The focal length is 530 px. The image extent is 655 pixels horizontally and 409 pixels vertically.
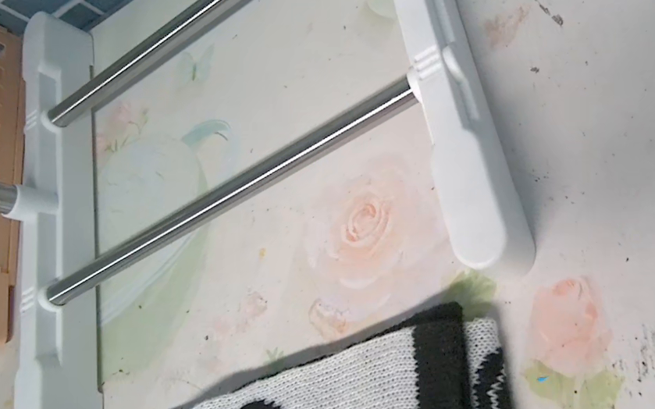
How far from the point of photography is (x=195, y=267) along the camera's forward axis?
44.5 centimetres

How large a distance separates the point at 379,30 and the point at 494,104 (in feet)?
0.369

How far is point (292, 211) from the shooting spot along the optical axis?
0.398 meters

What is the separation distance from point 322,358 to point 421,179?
0.121 m

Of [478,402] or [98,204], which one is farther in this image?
[98,204]

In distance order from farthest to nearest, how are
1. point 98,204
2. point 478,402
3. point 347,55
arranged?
point 98,204
point 347,55
point 478,402

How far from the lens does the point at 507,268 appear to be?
26.2 centimetres

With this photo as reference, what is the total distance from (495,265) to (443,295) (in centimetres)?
5.8

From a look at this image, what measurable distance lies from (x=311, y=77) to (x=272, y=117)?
42mm

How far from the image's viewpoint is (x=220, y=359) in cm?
40.5

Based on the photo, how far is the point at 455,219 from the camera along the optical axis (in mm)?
265

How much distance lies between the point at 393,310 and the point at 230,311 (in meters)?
0.137

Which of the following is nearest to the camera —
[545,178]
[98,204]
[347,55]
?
[545,178]

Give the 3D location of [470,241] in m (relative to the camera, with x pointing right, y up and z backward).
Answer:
(0.073, -0.018, -0.257)

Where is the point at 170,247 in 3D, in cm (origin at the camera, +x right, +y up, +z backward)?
(-11.7, -3.4, -46.8)

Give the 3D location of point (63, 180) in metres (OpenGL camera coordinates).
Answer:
(-0.211, 0.017, -0.524)

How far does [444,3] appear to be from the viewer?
1.043 ft

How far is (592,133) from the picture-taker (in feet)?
0.891

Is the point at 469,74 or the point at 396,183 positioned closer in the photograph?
the point at 469,74

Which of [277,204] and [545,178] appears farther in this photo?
[277,204]

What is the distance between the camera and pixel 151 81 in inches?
21.24

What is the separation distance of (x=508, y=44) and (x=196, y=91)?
28.1 centimetres

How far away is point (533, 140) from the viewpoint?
0.959 feet
